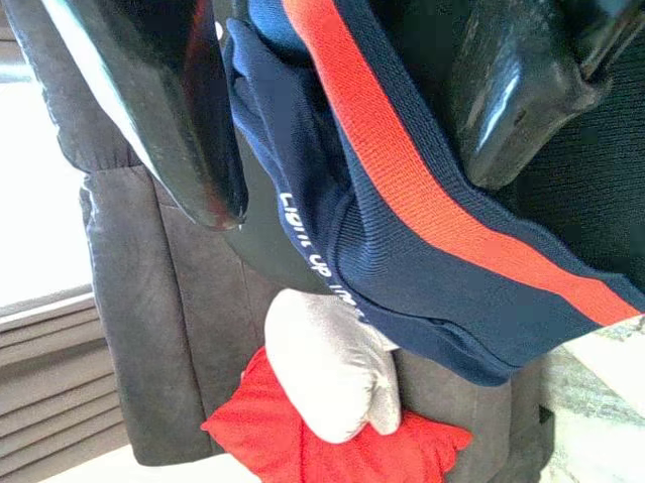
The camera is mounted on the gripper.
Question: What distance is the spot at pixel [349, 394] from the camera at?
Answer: 61.6 cm.

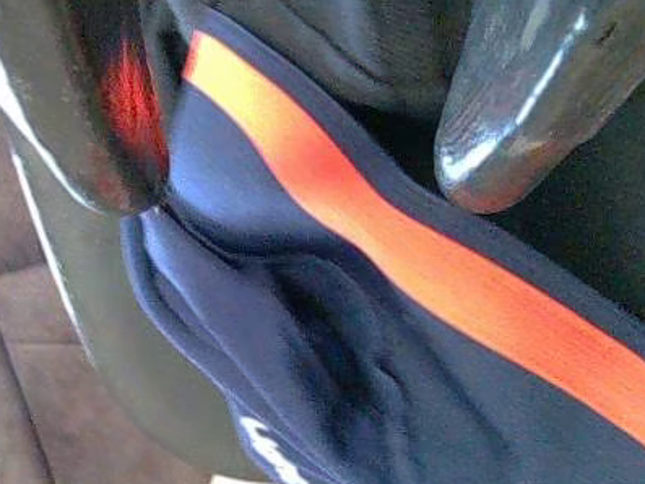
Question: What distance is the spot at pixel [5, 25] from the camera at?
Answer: 5.9 cm.

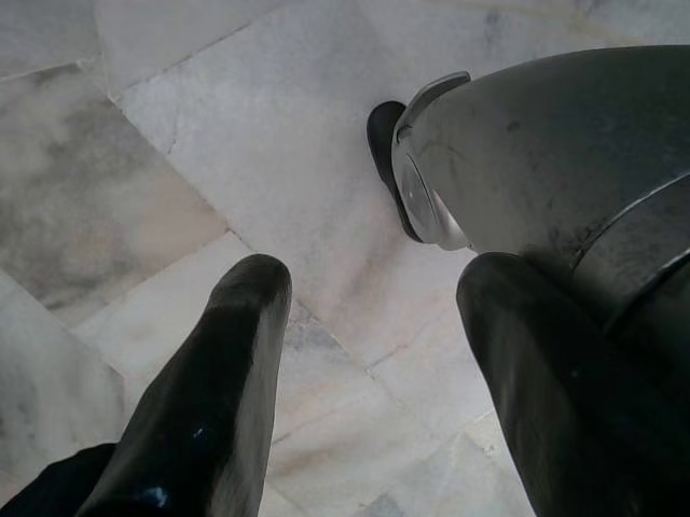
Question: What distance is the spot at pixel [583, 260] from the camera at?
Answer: 8.4 cm.

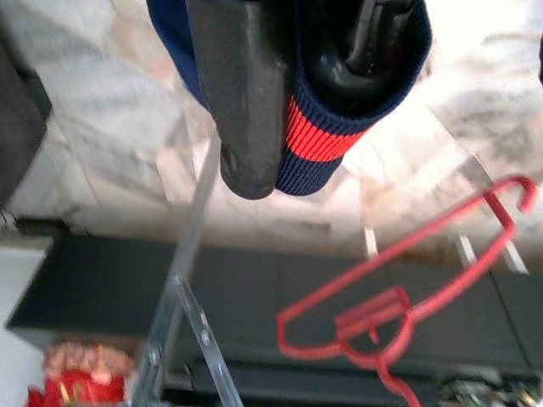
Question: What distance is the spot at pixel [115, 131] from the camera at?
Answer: 109.9 cm.

